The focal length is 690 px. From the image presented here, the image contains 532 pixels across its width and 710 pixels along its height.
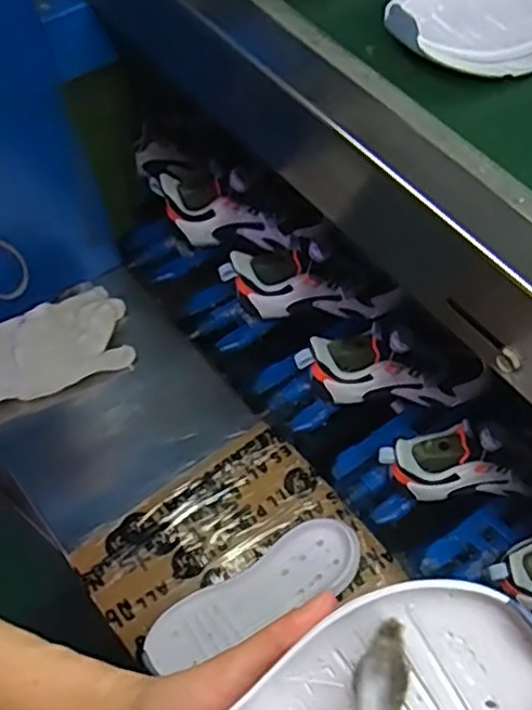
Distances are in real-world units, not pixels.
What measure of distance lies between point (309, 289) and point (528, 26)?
0.39m

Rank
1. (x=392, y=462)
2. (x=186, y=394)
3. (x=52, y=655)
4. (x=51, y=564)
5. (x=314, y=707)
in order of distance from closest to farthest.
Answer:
(x=314, y=707) < (x=52, y=655) < (x=392, y=462) < (x=186, y=394) < (x=51, y=564)

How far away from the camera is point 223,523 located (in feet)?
2.22

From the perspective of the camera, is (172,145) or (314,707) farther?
(172,145)

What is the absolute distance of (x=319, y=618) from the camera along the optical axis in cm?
29.1

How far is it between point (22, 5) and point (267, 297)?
1.164 feet

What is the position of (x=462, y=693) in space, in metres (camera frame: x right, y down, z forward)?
(0.078, 0.136, 0.260)

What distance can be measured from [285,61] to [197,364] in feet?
1.30

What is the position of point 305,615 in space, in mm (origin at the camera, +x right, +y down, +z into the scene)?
(17, 115, 294)

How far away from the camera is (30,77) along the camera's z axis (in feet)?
2.39

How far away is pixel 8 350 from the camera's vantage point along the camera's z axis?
764 millimetres

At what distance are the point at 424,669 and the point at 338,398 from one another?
496mm

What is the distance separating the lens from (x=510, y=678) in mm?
250

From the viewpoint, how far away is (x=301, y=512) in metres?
0.68

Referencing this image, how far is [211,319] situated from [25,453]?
32.8 centimetres

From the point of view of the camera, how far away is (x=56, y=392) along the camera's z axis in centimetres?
77.1

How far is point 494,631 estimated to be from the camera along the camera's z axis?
0.26m

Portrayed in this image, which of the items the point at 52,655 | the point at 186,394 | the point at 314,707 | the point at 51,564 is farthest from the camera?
the point at 51,564

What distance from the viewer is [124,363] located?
785mm

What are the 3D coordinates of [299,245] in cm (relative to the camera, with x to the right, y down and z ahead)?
(3.9, -12.1, 78.7)

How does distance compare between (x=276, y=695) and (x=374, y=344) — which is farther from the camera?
(x=374, y=344)

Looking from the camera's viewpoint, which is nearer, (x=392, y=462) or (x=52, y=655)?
(x=52, y=655)

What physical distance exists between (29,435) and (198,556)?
36.8 cm
